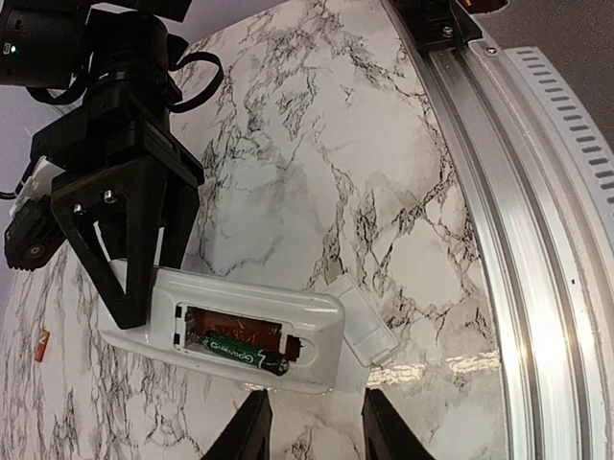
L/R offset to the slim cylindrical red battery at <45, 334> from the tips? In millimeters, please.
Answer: left 336
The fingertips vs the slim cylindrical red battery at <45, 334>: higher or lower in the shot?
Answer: lower
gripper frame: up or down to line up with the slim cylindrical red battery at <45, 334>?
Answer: down
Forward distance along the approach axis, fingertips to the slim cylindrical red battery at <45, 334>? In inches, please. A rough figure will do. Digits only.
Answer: 6
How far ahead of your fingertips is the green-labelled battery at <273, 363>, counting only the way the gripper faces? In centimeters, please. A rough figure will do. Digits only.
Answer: 3
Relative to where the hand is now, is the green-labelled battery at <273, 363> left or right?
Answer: left
